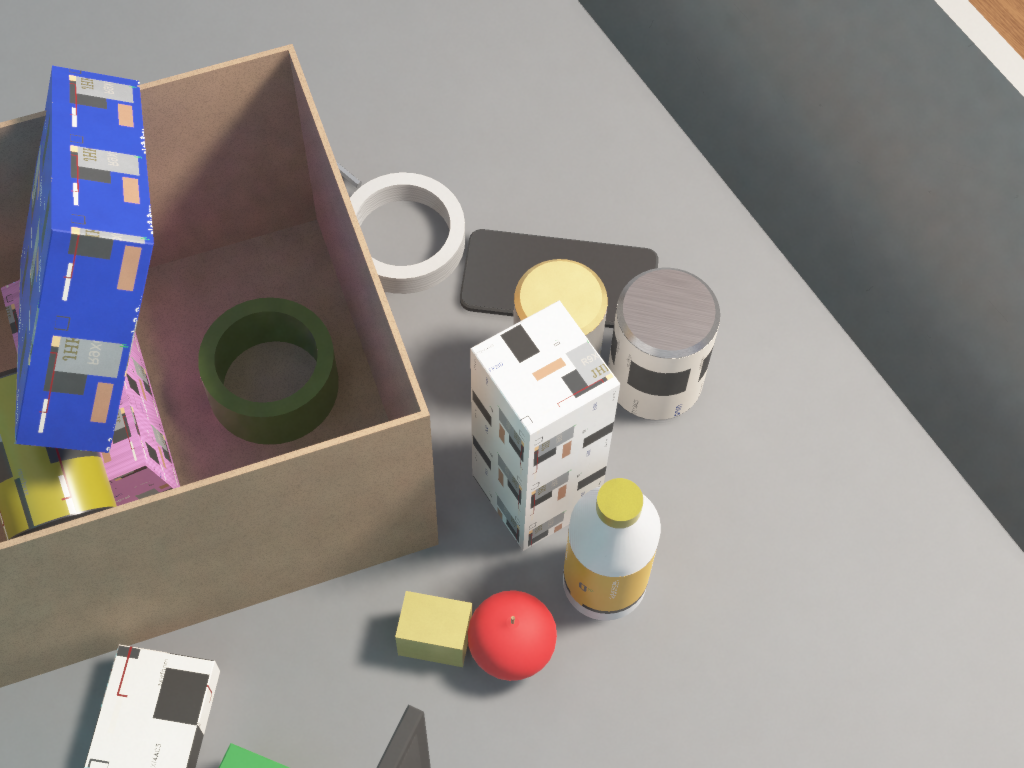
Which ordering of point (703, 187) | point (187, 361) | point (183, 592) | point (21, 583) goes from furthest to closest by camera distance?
point (703, 187) → point (187, 361) → point (183, 592) → point (21, 583)

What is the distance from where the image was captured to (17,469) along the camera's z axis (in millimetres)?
1072

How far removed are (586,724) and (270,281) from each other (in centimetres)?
42.8

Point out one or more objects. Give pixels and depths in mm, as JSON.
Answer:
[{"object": "box", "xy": [540, 421], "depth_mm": 1024}]

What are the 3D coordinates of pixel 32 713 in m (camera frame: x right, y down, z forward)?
(-0.333, 0.229, 1.142)

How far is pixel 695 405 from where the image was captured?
4.125ft

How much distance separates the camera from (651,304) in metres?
1.170

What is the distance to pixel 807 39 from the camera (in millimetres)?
1322

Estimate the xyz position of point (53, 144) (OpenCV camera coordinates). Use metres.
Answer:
(-0.283, -0.148, 1.015)

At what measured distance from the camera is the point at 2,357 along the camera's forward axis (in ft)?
4.144

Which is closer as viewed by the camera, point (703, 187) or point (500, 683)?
point (500, 683)

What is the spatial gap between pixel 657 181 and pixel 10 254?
0.513 metres

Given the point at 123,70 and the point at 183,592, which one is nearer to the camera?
the point at 183,592

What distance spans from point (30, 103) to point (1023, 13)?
5.520ft

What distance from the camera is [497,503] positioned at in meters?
1.199

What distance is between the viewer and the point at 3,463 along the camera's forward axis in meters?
1.075

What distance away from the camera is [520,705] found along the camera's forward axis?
115.0cm

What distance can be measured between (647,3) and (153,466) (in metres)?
0.686
